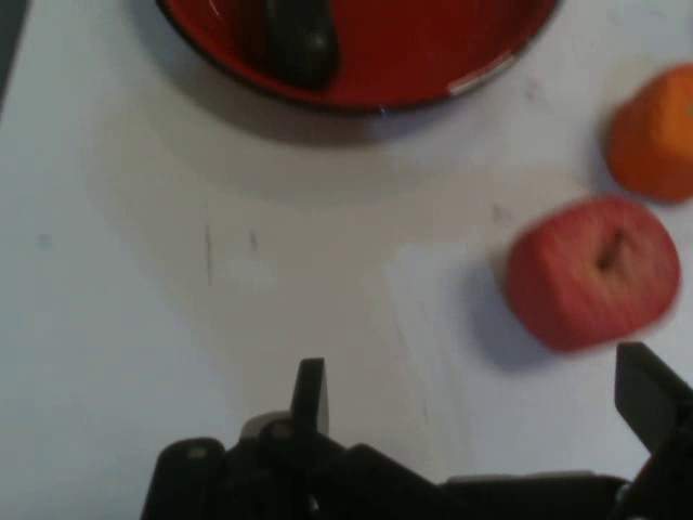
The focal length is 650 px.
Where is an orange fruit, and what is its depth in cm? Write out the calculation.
Location: (653, 134)
Endpoints: (648, 82), (648, 197)
Size in pixels = 197 − 82 = 115 px
Real size ≈ 5.8 cm
Distance = focal length × real size ÷ size in pixels = 650 × 5.8 ÷ 115 = 32.8 cm
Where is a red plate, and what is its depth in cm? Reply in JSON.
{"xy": [433, 65], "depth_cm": 36.7}
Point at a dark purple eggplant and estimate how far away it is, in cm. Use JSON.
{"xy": [297, 39], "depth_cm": 33.1}
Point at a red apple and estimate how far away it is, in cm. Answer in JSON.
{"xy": [593, 271], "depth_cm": 28.3}
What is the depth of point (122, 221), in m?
0.342
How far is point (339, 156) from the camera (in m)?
0.355
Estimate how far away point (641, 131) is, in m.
0.326
